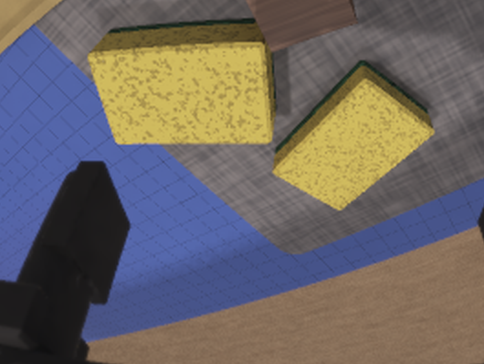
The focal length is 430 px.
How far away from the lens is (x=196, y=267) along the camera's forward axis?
0.390 metres

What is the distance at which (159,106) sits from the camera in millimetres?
227

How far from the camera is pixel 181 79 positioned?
213 mm

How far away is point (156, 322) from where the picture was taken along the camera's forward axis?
48.8 centimetres

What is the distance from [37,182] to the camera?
339 millimetres

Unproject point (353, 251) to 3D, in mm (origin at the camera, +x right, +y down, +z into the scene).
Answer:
(91, 58, 344)

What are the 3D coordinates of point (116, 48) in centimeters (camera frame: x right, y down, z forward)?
(-6.6, -6.8, 20.9)

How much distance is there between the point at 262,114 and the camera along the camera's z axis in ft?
0.726

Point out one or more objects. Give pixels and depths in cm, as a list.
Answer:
- sponge [187,83]: 21.4 cm

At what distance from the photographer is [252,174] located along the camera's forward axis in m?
0.298

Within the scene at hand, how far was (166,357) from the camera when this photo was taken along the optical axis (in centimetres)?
240.7
